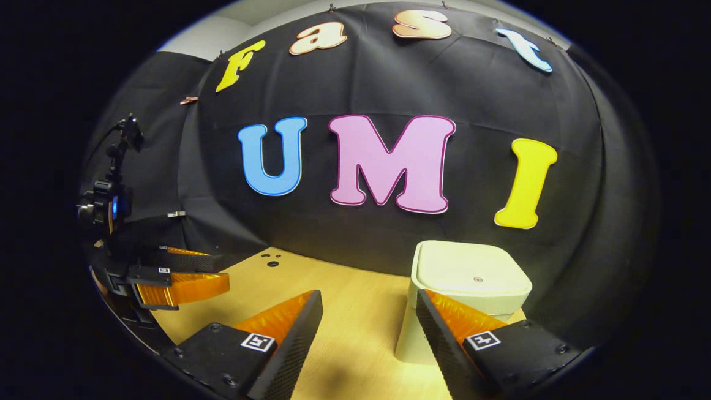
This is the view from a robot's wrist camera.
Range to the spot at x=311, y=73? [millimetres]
507
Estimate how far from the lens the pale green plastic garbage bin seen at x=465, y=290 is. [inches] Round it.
8
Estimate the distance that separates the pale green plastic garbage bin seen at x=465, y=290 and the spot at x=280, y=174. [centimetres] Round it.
62
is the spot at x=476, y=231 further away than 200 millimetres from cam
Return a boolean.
true
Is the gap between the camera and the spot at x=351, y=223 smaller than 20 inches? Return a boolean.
false
